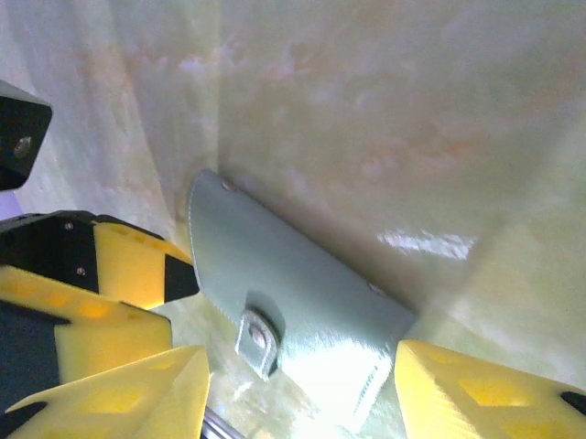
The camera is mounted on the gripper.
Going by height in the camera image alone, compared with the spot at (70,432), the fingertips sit higher.
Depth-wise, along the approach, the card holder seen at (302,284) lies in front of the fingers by 3 cm.
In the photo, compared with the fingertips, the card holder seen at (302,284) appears higher.
